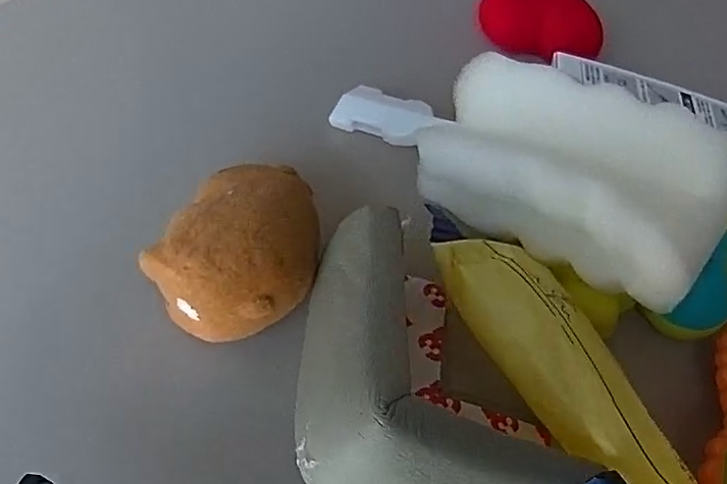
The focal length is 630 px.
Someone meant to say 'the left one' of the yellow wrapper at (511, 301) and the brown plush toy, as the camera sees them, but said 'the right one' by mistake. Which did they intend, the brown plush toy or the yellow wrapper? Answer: the brown plush toy
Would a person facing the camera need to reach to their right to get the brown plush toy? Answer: yes
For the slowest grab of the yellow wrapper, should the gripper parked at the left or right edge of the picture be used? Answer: left
